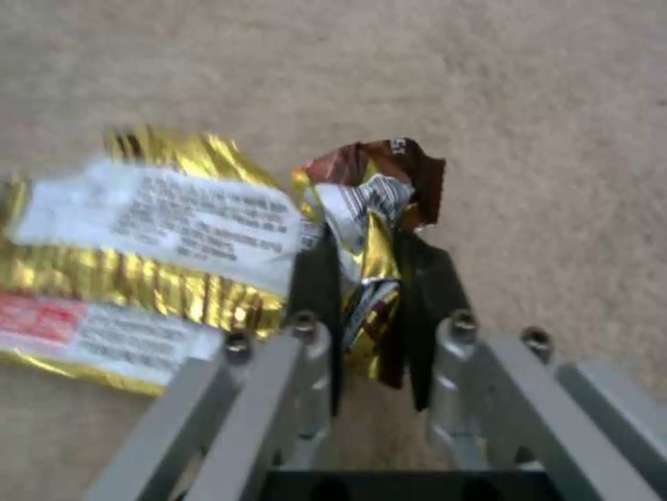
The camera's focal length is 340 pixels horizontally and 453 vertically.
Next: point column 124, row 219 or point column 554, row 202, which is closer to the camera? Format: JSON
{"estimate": "point column 124, row 219"}

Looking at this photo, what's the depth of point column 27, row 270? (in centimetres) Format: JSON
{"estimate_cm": 12.4}

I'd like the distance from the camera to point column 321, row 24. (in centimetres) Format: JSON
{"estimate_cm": 19.7}

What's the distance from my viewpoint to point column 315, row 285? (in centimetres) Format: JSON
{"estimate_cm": 9.9}

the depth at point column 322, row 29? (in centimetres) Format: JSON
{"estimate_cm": 19.7}

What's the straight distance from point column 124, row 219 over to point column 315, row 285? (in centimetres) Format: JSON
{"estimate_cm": 8.6}

